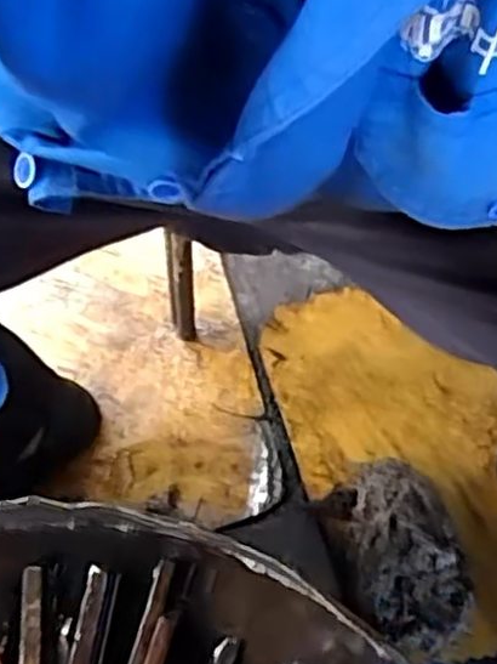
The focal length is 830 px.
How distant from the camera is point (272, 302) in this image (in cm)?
97.2

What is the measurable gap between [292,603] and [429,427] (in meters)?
0.458

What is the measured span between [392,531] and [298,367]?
0.220 m

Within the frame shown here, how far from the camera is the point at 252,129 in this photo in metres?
0.246

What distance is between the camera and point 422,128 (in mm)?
280

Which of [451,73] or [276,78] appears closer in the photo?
[276,78]

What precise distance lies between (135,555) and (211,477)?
40.6 cm

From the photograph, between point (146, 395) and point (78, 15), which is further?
point (146, 395)

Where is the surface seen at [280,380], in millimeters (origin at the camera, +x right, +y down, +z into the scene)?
(36, 54, 914)

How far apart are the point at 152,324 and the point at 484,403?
1.281 ft

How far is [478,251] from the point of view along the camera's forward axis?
440mm

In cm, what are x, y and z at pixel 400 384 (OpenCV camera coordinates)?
(16.9, 5.8, 90.4)

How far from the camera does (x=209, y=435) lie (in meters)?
0.911

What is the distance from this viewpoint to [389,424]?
885 mm

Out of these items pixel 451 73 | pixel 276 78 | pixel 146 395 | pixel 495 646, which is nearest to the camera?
pixel 276 78

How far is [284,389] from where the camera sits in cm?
91.1

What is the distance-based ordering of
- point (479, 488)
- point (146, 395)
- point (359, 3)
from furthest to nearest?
point (146, 395), point (479, 488), point (359, 3)

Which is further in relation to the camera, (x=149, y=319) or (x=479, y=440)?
(x=149, y=319)

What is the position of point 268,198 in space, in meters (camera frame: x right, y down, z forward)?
(0.008, -0.052, 0.329)

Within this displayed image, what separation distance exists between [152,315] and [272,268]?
0.151 metres

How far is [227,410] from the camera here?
92.0cm

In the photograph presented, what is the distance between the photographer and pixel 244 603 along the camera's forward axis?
0.461 meters
